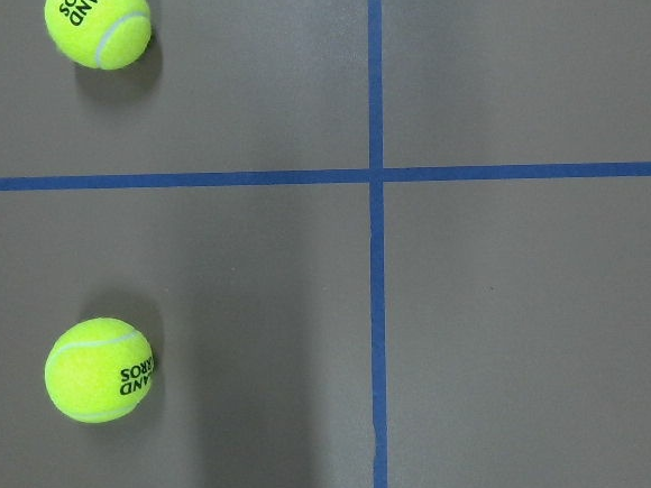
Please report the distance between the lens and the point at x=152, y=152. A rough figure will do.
Approx. 16 inches.
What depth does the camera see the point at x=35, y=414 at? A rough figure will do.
Approx. 16 inches.
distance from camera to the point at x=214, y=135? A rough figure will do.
Approx. 15 inches.
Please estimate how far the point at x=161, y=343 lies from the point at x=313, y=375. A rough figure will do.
Approx. 5 inches.
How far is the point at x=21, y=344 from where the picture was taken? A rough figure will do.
Approx. 16 inches.
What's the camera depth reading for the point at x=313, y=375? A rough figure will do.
Approx. 15 inches.
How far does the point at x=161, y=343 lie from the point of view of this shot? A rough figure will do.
Approx. 15 inches.
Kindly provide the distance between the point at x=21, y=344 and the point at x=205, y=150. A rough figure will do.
Approx. 8 inches.
